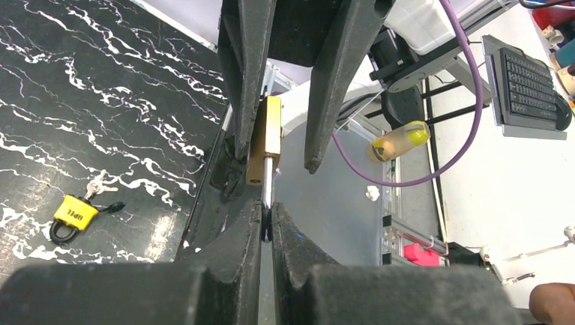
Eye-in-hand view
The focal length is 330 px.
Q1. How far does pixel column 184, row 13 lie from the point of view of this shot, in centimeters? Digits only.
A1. 74.0

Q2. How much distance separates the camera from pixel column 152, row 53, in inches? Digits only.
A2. 26.0

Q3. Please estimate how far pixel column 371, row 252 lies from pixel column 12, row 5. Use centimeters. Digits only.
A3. 89.4

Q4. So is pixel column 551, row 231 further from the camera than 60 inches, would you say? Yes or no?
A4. Yes

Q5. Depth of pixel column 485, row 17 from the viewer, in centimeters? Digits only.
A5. 63.7

